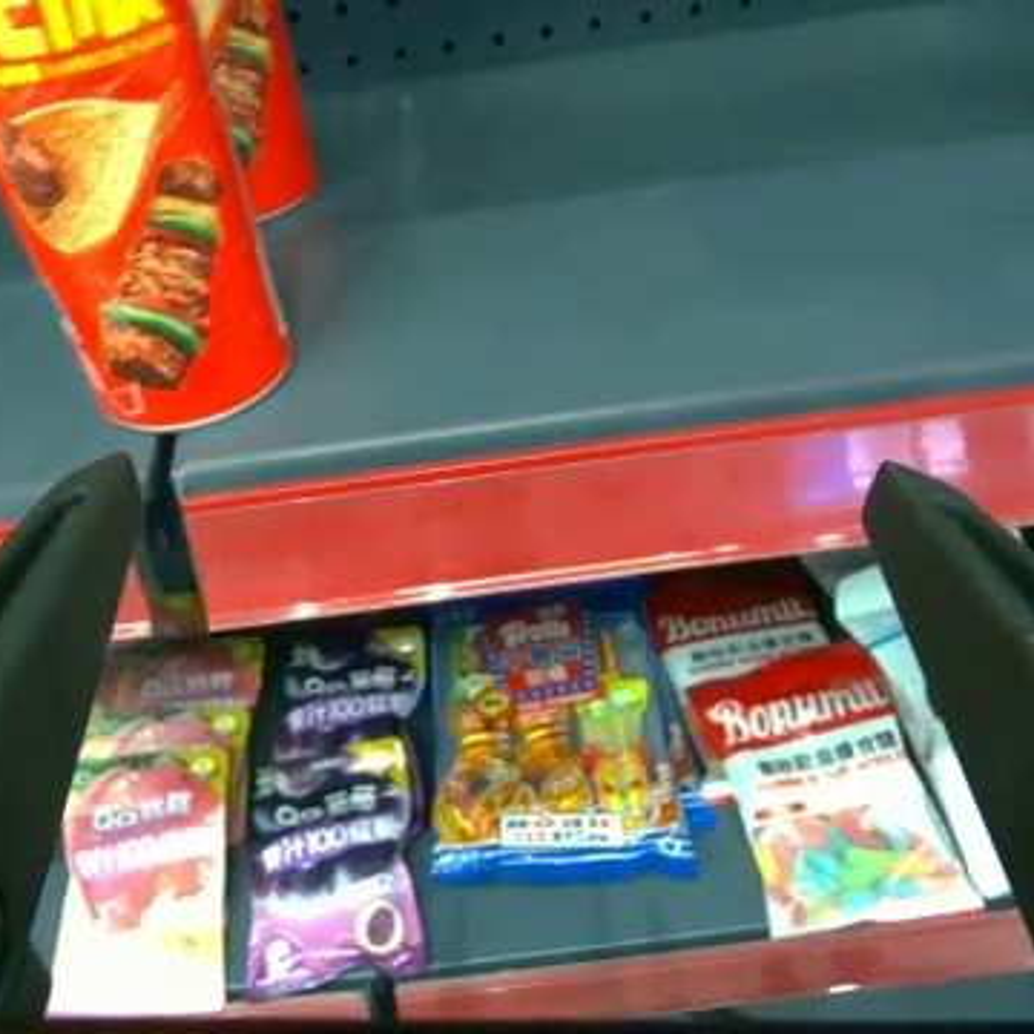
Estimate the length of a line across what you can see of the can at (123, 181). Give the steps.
Actual span: about 5.9 cm
Edge pixels: (19, 232), (226, 131)
Span in pixels = sqrt((226 - 19)^2 + (232 - 131)^2) = 230 px
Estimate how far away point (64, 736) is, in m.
0.099
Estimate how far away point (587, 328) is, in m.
0.292
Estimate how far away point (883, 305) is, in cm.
28.5
